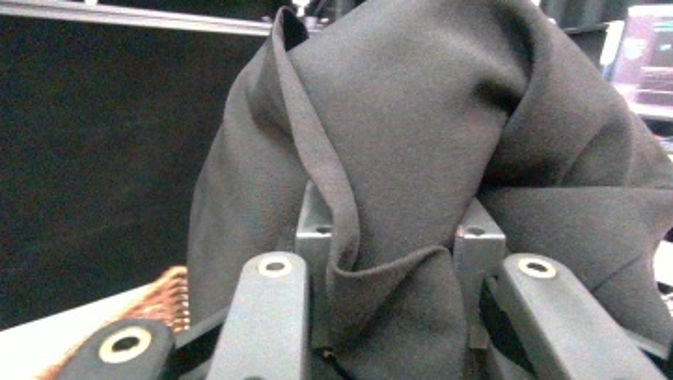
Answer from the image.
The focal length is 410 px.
<question>Tell me the distance between the camera and the cloth seen at x=433, y=151. Report lengths in metres. Just the number. Write unknown for anything that's not in the picture.</question>
<answer>0.08</answer>
<question>I'd like the distance from the camera to the spot at pixel x=480, y=235. Report lengths in metres. Just the number.</question>
<answer>0.07</answer>
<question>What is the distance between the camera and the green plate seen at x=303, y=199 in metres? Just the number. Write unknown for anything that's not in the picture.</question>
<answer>unknown</answer>
<question>Depth-wise, which is further back, the spot at pixel x=103, y=187 or the spot at pixel x=515, y=38?</question>
<answer>spot at pixel x=103, y=187</answer>
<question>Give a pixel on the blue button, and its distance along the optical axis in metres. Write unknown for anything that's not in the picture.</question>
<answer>unknown</answer>
